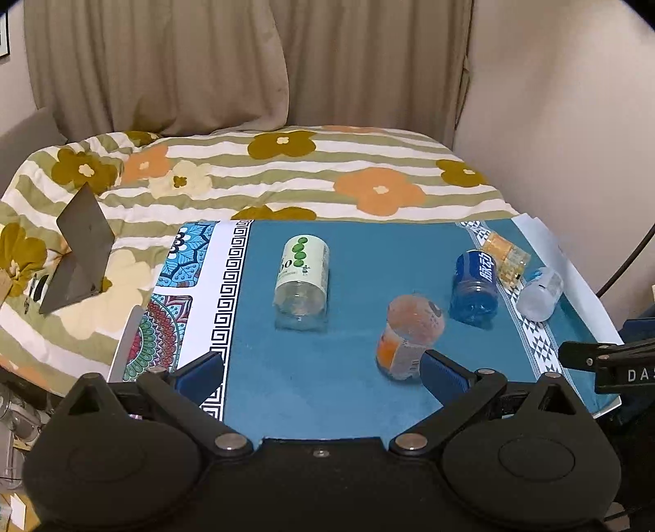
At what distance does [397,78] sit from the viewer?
1232 millimetres

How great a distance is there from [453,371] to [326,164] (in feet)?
3.342

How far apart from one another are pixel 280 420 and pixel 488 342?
0.931 ft

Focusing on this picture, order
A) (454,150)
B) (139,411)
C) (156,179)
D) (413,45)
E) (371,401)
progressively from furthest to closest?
(454,150) > (413,45) > (156,179) > (371,401) > (139,411)

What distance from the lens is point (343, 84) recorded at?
4.116 feet

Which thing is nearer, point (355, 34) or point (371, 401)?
point (371, 401)

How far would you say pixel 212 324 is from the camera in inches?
14.53

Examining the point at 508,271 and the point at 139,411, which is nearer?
the point at 139,411

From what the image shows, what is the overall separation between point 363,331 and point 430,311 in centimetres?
11.2

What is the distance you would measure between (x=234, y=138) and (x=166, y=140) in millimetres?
330

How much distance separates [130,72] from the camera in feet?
3.209

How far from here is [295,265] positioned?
356 mm

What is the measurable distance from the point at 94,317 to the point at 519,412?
2.556 ft

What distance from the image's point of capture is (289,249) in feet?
1.260

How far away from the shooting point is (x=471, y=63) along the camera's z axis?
3.450ft

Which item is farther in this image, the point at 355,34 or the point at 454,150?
the point at 454,150

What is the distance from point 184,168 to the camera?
1018mm

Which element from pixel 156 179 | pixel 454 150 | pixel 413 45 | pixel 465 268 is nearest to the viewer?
pixel 465 268

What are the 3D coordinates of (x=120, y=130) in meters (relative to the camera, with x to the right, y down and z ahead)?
(-1.048, -0.804, 1.184)

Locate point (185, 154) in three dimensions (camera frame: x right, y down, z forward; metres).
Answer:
(-0.547, -0.522, 1.063)

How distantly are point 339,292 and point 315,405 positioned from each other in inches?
6.38

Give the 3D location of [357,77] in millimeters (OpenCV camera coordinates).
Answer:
(173, -1003, 1229)

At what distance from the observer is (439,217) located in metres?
0.841
